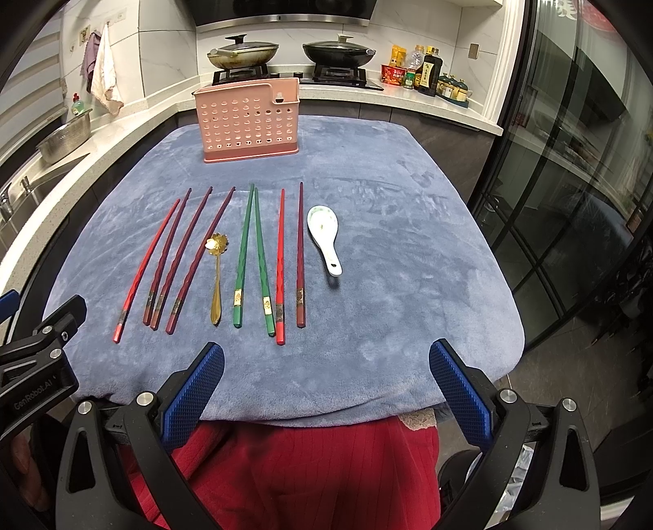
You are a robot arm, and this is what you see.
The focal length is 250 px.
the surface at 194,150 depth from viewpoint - 46.0 centimetres.
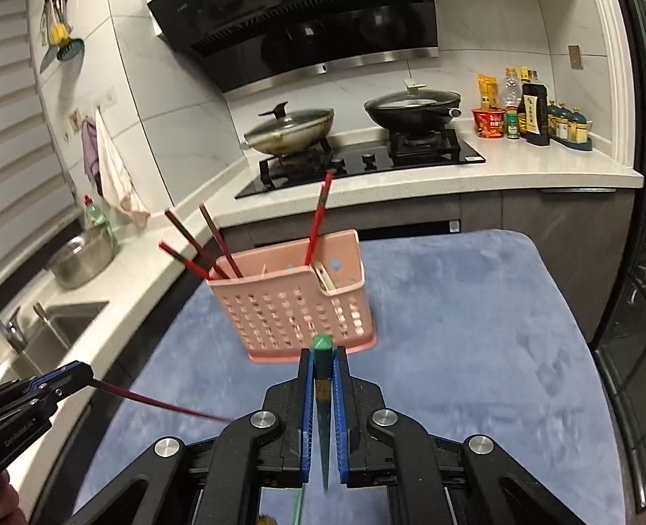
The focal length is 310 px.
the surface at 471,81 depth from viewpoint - 101.0 centimetres.
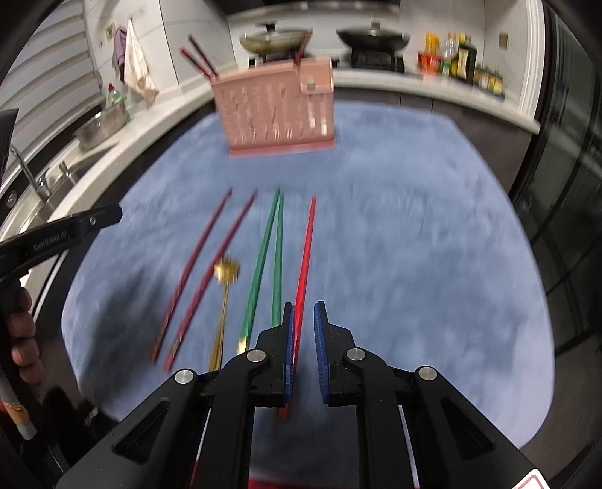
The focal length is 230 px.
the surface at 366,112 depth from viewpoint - 46.4 centimetres.
